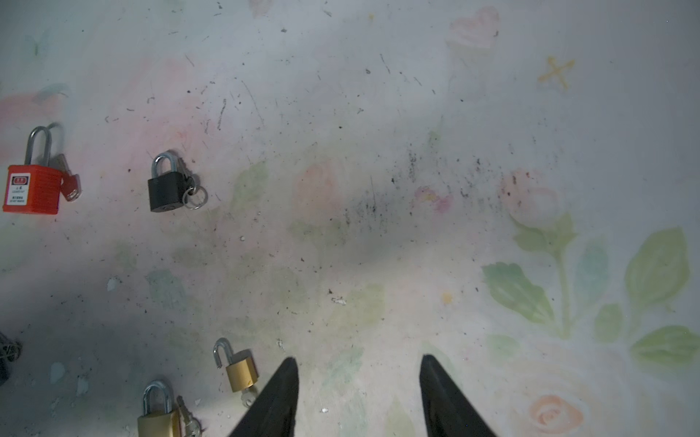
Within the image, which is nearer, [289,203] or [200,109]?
[289,203]

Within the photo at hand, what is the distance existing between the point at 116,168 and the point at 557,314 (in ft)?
1.33

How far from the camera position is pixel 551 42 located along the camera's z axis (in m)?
0.18

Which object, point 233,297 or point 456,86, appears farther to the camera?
point 233,297

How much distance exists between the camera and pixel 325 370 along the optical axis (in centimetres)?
19.4

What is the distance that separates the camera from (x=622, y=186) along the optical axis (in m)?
0.17

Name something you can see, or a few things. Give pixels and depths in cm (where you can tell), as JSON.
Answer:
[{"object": "small padlock", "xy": [241, 372], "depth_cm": 19.9}, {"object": "black padlock", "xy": [167, 189], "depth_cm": 22.2}, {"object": "red padlock", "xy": [32, 187]}]

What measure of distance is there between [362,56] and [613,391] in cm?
29.0

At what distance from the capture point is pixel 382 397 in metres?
0.18

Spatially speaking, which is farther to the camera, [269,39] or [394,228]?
[269,39]

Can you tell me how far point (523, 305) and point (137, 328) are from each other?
32.8 cm

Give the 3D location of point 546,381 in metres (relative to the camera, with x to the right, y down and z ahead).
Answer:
(0.128, 0.096, 0.166)

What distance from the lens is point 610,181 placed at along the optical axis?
0.17 meters

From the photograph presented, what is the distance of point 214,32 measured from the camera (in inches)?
9.46

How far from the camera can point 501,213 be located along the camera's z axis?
17.9 cm

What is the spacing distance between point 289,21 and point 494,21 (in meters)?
0.17

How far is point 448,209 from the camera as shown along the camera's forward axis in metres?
0.19

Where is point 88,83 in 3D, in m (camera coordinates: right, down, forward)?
(-0.289, -0.147, 0.266)
